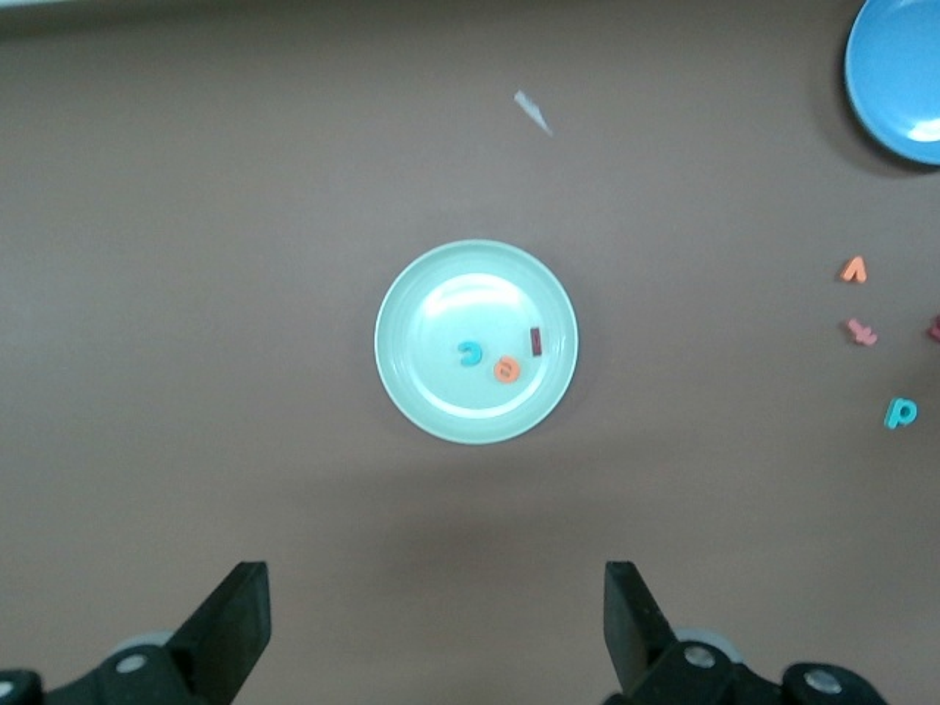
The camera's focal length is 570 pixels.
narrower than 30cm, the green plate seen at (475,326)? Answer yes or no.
yes
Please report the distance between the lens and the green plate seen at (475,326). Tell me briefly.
It's about 57.0cm away.
